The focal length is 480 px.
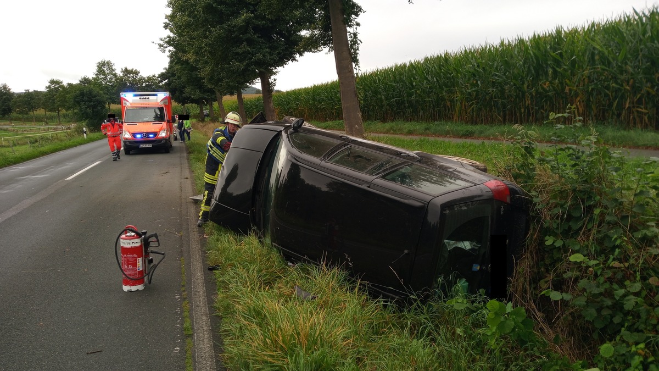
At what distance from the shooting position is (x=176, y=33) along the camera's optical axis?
87.1 ft

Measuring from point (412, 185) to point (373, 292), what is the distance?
968 millimetres

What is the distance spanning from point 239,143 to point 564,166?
3913mm

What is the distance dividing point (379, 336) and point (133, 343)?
2053mm

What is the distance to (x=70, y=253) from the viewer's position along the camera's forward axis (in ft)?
21.4

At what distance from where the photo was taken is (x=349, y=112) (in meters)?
11.5

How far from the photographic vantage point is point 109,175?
575 inches

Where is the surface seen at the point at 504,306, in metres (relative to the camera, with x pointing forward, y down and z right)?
(3.20, 0.80, 1.16)

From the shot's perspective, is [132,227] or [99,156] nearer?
[132,227]

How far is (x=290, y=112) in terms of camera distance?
114ft

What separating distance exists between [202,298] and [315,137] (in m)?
2.19

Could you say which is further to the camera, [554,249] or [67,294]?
[67,294]

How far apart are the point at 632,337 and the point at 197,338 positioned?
3202 millimetres

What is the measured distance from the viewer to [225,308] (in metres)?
4.54

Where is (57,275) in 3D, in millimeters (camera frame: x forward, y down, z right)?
(5664, 1052, -3173)

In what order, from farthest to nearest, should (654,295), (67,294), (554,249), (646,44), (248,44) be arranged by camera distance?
1. (248,44)
2. (646,44)
3. (67,294)
4. (554,249)
5. (654,295)

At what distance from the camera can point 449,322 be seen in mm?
3600

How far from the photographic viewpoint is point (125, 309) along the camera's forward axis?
4.75 meters

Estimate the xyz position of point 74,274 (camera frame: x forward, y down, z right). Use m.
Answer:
(5.70, 1.05, -3.00)

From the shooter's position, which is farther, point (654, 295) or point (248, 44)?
point (248, 44)

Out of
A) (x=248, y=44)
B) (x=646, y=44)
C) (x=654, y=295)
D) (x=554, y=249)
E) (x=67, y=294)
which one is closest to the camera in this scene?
(x=654, y=295)

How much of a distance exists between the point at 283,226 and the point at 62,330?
2.15m

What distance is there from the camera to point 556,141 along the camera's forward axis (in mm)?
4262
